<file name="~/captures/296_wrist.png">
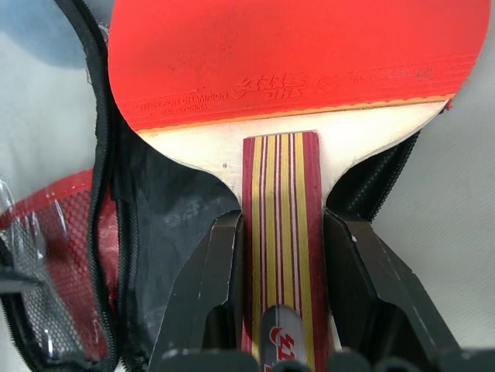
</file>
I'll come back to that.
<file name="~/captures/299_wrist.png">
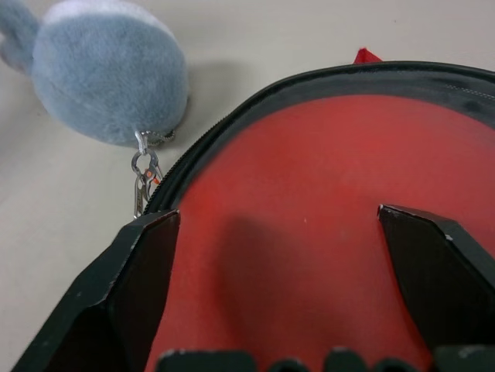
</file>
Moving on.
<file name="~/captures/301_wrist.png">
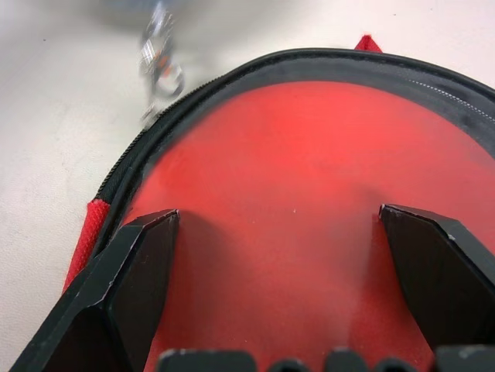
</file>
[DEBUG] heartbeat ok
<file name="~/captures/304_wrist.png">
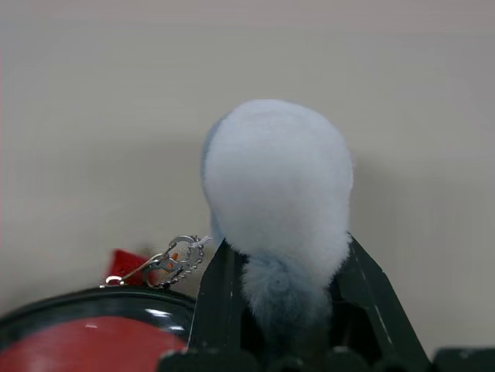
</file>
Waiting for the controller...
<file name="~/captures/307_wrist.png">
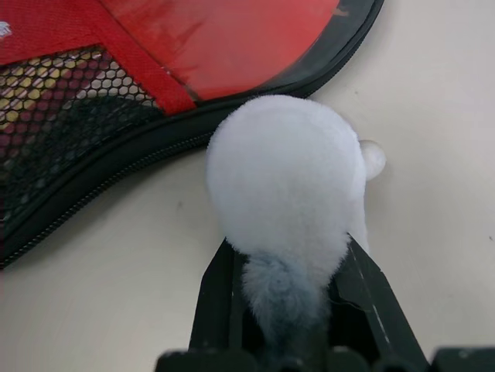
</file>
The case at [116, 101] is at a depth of 0.113 m.
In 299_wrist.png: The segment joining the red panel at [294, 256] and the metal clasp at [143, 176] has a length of 0.086 m.
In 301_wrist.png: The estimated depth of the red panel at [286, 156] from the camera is 0.110 m.
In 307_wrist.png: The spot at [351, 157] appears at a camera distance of 0.072 m.
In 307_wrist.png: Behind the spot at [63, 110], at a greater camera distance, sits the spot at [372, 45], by 0.039 m.
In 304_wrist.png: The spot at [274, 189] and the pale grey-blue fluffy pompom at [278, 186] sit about 0.001 m from each other.
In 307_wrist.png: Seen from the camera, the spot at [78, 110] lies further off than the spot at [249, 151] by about 0.043 m.
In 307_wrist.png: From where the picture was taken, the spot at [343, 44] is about 0.139 m away.
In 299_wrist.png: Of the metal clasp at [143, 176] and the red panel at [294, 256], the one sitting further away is the metal clasp.
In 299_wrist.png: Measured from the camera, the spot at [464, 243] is 0.068 m away.
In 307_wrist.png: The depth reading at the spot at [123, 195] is 0.119 m.
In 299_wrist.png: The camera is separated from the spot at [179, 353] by 0.050 m.
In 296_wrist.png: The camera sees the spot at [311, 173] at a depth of 0.090 m.
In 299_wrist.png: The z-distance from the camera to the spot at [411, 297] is 0.083 m.
